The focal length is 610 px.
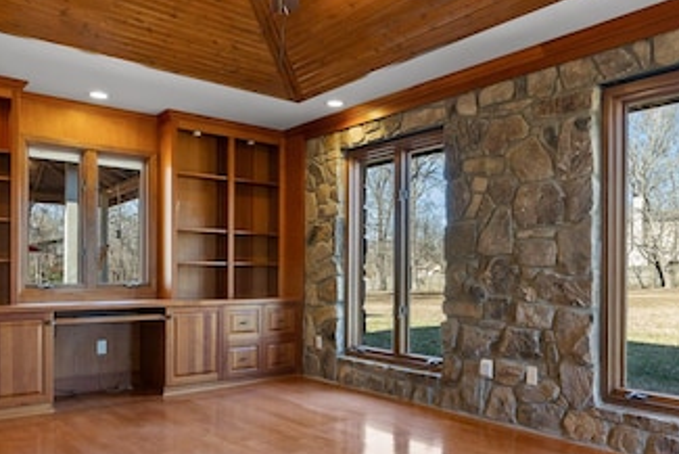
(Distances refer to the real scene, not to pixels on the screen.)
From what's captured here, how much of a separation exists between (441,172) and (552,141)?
1.23 meters

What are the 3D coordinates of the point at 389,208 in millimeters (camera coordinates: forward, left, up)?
(5661, -487, 157)

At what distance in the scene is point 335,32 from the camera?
427 cm

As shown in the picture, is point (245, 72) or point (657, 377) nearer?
point (657, 377)

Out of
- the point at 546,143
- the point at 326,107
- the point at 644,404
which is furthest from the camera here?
the point at 326,107

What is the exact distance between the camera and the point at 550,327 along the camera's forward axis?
3.93 meters

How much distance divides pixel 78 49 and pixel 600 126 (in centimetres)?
354

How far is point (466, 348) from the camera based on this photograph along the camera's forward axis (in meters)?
4.52

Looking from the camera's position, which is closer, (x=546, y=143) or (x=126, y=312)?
(x=546, y=143)

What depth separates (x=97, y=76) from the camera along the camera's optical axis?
16.4 feet

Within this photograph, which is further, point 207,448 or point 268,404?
point 268,404

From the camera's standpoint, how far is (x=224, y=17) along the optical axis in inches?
164

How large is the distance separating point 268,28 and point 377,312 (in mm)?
2690

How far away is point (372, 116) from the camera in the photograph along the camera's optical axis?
18.4 ft

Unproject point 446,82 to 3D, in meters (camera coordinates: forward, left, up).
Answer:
(4.83, -0.86, 1.11)

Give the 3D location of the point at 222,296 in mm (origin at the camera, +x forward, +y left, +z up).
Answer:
(6495, 1208, -751)

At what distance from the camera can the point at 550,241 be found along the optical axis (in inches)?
156

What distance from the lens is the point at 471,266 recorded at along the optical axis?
4533 mm

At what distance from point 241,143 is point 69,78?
1967 millimetres

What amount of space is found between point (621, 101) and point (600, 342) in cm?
153

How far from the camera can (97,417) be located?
472 centimetres

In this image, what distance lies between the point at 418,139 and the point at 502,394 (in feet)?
7.50

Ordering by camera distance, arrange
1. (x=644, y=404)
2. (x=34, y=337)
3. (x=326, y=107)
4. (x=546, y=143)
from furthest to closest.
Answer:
(x=326, y=107) → (x=34, y=337) → (x=546, y=143) → (x=644, y=404)
